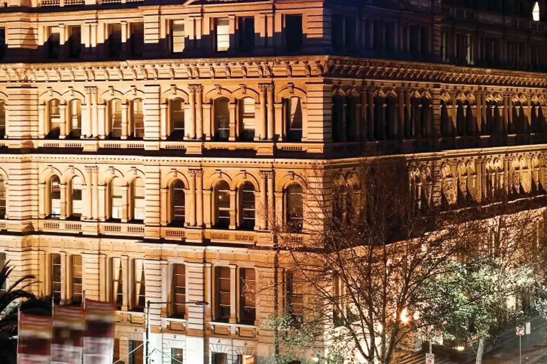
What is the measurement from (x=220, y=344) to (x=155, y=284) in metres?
5.99

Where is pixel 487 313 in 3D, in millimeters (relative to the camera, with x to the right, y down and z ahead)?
(13298, 8158, 71778)

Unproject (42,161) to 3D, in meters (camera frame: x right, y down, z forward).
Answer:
(-15.77, -1.42, 78.75)

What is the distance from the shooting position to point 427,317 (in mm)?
69493

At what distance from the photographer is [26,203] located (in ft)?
259

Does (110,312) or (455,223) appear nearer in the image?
(110,312)

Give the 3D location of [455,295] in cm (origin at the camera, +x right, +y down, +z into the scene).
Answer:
(1104, 688, 7003)

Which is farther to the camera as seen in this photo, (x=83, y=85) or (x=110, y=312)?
(x=83, y=85)

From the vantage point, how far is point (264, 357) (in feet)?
229

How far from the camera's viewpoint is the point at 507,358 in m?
80.4

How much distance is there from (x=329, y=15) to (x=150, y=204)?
672 inches

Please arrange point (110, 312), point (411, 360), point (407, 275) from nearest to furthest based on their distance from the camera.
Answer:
point (110, 312) → point (407, 275) → point (411, 360)

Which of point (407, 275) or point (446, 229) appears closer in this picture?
point (407, 275)

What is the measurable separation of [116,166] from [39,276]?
10.1 meters

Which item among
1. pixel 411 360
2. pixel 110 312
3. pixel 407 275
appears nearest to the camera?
pixel 110 312

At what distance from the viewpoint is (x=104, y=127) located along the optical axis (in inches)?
3017

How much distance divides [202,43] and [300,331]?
1926 cm

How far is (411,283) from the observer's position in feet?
226

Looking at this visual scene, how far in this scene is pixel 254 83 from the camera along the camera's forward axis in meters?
70.4

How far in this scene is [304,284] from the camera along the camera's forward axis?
69554 mm

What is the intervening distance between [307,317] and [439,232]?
562 inches

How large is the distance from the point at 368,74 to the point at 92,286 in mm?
23136

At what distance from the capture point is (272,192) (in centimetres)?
7005
